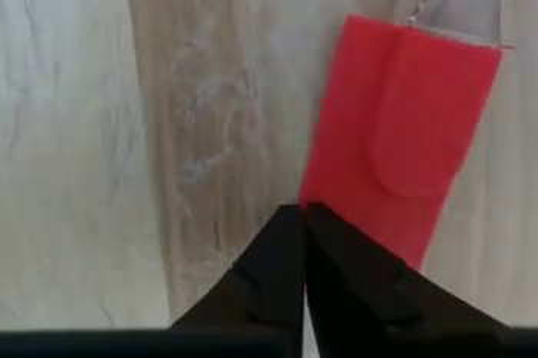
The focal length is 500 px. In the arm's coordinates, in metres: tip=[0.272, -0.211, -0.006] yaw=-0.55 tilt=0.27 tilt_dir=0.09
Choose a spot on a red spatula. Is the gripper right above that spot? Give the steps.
Red spatula: at (400, 145)
Going straight down, the gripper lands at: (295, 219)
Error right in the picture ~ 0.018 m
Error up in the picture ~ 0.018 m
Picture right, in the arm's axes = (cos(yaw), sin(yaw)) = (cos(-0.55), sin(-0.55)) = (0.853, -0.523)
Picture up, in the arm's axes = (-sin(yaw), cos(yaw)) = (0.523, 0.853)
Move = error right * picture right + error up * picture up = 0.018 * (0.853, -0.523) + 0.018 * (0.523, 0.853) = (0.025, 0.006) m
New position = tip + move = (0.272, -0.211) + (0.025, 0.006) = (0.297, -0.205) m
Distance to move = sqrt(0.025**2 + 0.006**2) = 0.026 m
Lined up (within 0.02 m)? 0.026 >= 0.02, so no
